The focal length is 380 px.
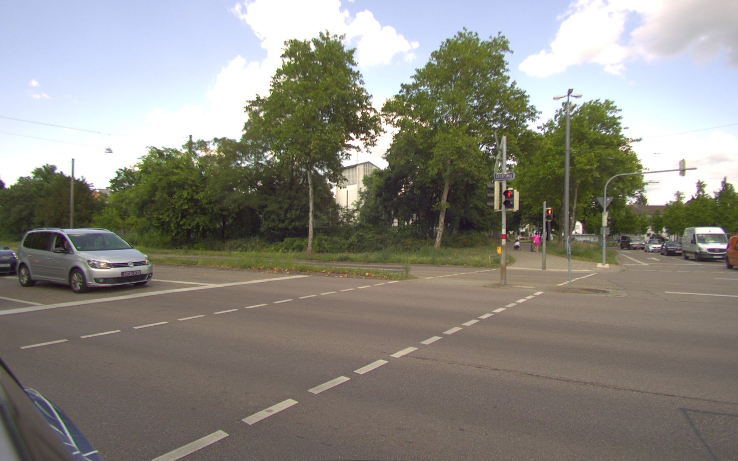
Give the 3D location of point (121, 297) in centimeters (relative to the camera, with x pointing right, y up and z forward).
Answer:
(-567, -157, 898)

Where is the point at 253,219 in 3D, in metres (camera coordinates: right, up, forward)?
(-9.75, 0.85, 34.18)

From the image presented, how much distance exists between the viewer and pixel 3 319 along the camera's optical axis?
680 cm

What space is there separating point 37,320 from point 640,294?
13162 mm

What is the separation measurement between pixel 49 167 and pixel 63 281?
210 feet

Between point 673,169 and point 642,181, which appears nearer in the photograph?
point 673,169

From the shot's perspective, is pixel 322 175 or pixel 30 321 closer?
pixel 30 321

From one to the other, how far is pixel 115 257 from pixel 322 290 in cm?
544

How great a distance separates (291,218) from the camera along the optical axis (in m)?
29.5

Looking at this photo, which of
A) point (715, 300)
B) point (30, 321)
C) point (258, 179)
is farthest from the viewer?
point (258, 179)

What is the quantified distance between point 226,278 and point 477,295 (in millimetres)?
8066

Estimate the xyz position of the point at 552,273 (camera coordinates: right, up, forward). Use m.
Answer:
(8.37, -1.90, 16.91)

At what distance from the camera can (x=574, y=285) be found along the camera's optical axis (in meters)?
11.5

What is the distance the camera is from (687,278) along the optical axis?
15003mm

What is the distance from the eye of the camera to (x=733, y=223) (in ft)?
109

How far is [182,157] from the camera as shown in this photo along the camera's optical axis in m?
31.8

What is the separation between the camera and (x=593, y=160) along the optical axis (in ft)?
100

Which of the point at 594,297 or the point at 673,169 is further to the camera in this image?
the point at 673,169

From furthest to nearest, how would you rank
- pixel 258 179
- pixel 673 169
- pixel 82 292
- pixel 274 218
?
pixel 258 179
pixel 274 218
pixel 673 169
pixel 82 292

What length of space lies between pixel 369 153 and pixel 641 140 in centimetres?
2238

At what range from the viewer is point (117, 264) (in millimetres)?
9794

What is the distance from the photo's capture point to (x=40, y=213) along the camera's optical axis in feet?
166

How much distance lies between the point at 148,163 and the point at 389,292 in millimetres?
28579
